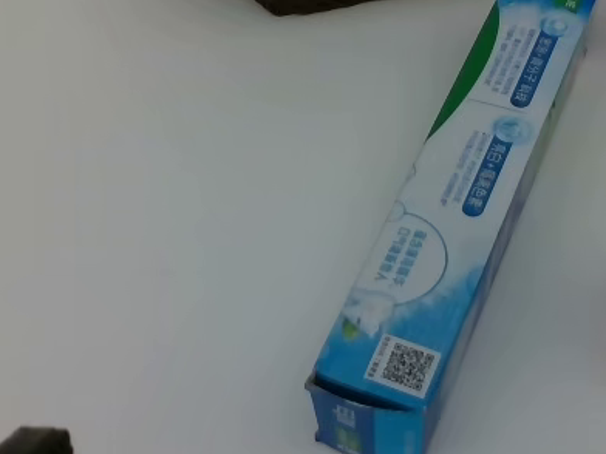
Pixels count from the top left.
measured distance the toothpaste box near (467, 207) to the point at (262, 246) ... 106 mm.
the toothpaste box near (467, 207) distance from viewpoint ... 348 mm.
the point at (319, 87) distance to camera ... 469 mm.
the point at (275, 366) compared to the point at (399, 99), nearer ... The point at (275, 366).
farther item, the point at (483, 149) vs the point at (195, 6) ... The point at (195, 6).
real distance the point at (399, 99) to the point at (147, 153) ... 125 mm.
